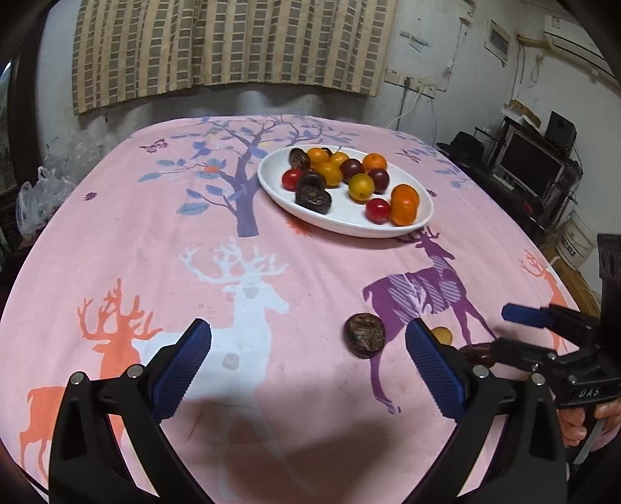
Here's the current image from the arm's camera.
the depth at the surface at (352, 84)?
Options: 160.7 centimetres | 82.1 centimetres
82.1 centimetres

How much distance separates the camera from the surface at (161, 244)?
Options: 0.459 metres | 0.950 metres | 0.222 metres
0.222 metres

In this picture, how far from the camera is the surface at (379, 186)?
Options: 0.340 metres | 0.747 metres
0.340 metres

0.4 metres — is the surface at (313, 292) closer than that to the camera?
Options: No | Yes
Yes

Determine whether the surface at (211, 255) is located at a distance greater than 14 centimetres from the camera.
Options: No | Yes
Yes

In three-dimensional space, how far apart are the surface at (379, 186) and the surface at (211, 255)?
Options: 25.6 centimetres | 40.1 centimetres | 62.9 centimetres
25.6 centimetres

